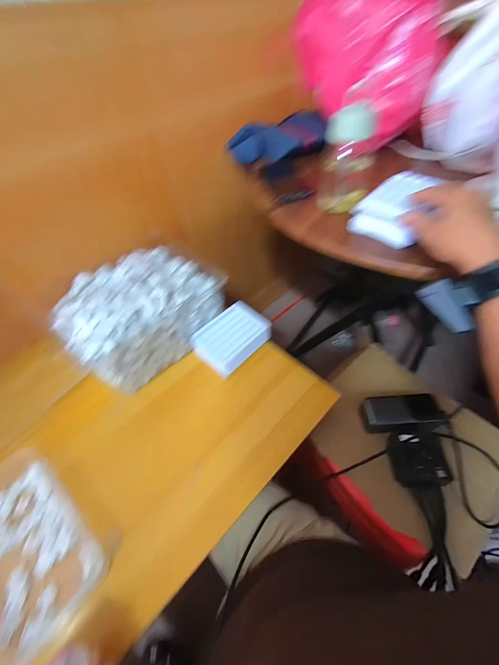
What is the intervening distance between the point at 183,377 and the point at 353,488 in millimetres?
375

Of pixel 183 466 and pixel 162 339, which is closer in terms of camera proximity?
pixel 183 466

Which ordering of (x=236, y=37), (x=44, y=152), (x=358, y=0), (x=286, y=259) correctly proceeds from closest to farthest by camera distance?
(x=358, y=0) < (x=44, y=152) < (x=236, y=37) < (x=286, y=259)

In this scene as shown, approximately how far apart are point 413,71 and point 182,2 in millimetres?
507

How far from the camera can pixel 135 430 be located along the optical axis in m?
0.494

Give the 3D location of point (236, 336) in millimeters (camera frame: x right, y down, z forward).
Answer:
(-27, 8, 552)

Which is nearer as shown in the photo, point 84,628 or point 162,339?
point 84,628

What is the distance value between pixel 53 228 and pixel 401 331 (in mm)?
1230

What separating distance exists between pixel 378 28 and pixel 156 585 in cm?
95.9

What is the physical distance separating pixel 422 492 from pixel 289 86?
0.957 meters

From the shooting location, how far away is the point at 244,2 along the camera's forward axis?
597mm

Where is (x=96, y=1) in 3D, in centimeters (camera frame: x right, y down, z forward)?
(-29.8, -64.3, 51.5)

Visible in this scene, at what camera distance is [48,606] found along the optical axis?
1.114 feet

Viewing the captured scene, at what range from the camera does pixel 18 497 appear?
419 mm

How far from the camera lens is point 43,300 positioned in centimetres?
62.0

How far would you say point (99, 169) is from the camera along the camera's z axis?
2.093ft

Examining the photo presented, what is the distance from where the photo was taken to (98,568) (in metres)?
0.357

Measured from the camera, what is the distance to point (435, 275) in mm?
366

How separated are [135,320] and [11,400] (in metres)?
0.343

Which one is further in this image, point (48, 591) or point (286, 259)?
point (286, 259)

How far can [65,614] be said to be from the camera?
0.325 metres

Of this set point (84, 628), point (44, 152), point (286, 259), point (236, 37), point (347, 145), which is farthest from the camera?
point (286, 259)

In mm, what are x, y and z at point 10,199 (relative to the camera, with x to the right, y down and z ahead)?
(-484, -270, 537)
